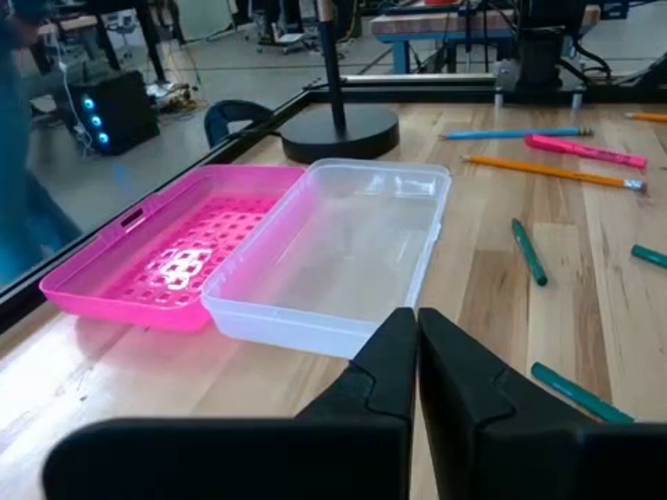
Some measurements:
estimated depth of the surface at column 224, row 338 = 0.310 metres.
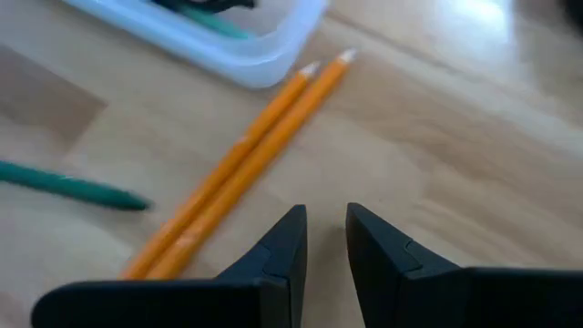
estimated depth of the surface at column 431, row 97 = 0.135 metres.
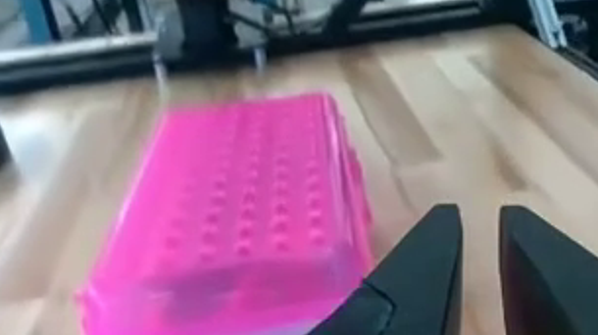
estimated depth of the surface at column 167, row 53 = 0.751 metres.
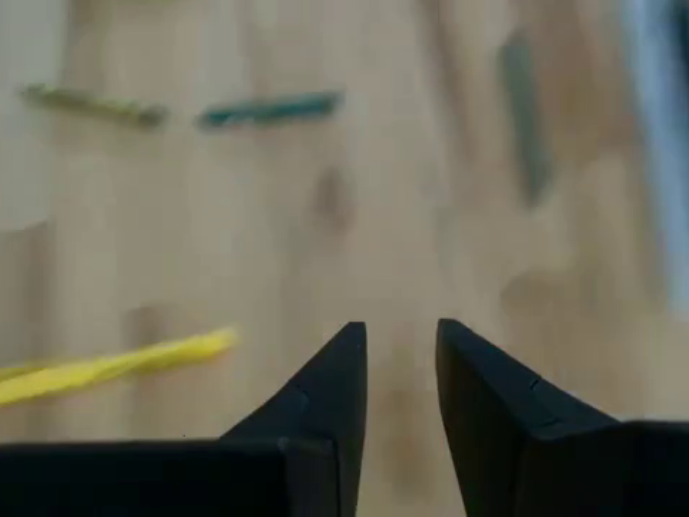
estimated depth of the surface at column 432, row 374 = 0.211 metres.
